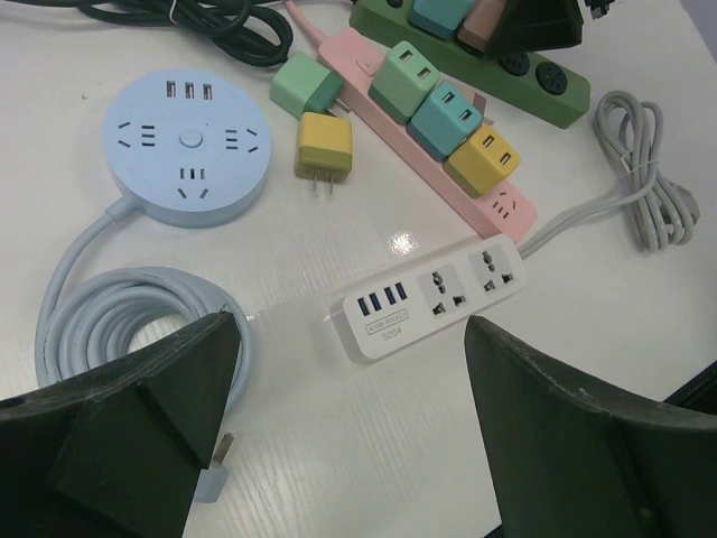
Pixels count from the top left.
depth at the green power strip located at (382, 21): 15.0 inches
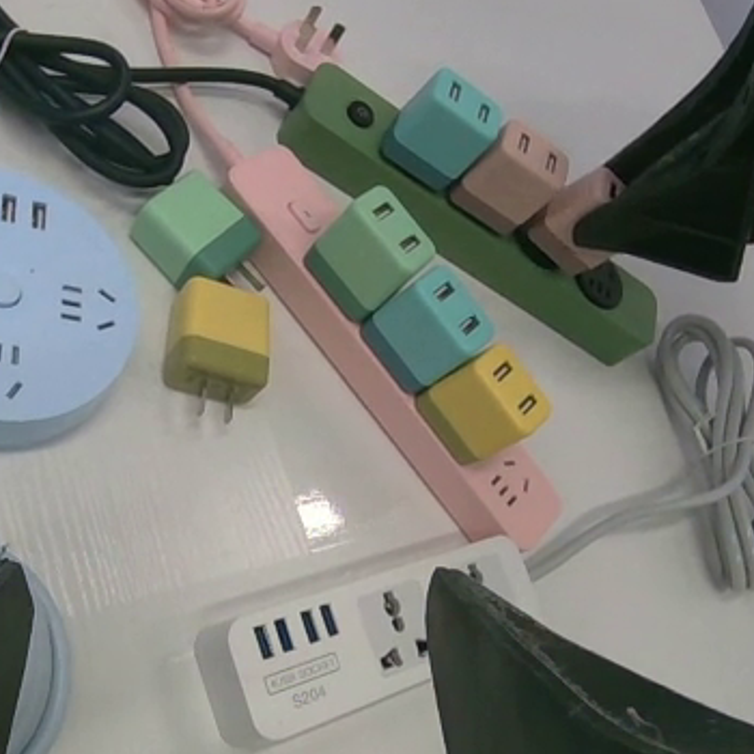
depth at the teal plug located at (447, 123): 15.8 inches
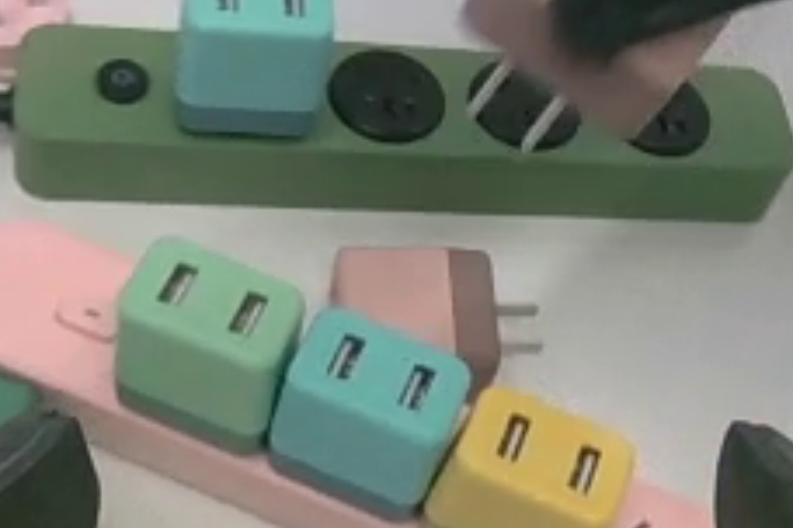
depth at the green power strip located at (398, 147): 16.2 inches
